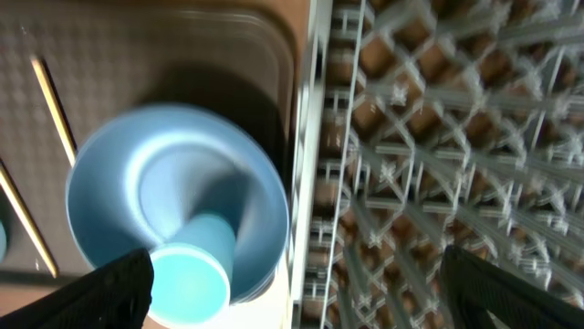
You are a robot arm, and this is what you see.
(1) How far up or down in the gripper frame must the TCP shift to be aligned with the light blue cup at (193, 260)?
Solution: down by 0.095 m
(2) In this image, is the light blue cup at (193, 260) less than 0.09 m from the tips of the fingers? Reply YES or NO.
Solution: NO
